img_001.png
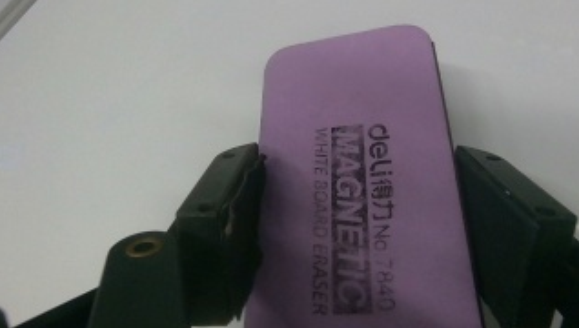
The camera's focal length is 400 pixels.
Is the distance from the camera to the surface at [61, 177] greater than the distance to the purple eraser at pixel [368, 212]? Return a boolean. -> true
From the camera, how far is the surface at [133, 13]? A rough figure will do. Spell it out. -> twenty-one centimetres
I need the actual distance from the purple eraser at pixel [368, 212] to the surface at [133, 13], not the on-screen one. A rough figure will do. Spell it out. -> eighteen centimetres
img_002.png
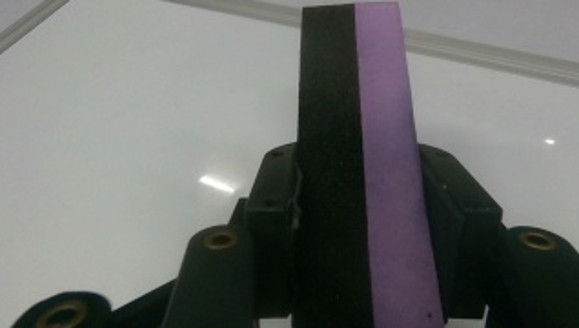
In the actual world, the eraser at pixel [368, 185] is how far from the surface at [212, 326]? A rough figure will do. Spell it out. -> five centimetres
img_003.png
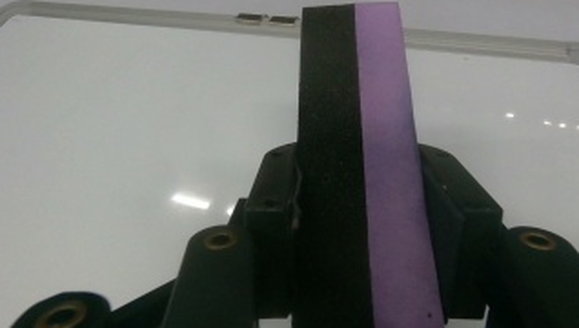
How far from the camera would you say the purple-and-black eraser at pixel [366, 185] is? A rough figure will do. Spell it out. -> nine centimetres
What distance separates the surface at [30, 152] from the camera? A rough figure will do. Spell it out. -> twenty-four centimetres
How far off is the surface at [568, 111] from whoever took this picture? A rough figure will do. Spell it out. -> twenty centimetres
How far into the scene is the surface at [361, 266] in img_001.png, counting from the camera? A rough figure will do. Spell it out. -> eight centimetres
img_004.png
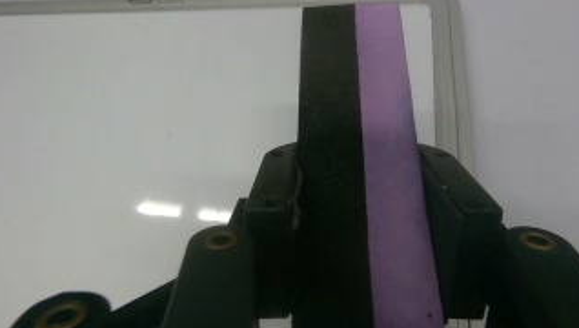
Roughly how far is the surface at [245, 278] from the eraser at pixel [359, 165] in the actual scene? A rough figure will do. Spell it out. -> four centimetres
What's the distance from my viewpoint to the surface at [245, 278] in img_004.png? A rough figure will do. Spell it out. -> six centimetres
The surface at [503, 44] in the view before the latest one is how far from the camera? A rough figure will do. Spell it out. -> twenty-three centimetres
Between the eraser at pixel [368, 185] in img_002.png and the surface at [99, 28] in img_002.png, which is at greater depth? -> the surface at [99, 28] in img_002.png
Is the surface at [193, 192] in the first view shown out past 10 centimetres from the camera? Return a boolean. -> false
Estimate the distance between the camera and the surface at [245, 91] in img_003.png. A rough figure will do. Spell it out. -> twenty-four centimetres
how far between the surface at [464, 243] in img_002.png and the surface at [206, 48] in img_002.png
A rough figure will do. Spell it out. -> twenty-two centimetres
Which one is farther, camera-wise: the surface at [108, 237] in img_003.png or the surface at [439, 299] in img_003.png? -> the surface at [108, 237] in img_003.png
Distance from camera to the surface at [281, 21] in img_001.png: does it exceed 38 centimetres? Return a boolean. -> false
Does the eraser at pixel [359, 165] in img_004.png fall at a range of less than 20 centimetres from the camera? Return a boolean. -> true
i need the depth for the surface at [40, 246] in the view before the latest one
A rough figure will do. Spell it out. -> twenty centimetres
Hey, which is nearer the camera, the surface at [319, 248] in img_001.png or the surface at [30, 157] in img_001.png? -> the surface at [319, 248] in img_001.png
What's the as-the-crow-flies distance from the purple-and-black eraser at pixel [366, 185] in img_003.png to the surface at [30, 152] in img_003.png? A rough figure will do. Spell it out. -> twenty-three centimetres
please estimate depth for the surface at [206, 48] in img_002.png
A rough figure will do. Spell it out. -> twenty-five centimetres
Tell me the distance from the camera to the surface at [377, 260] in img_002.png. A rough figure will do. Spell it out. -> eight centimetres
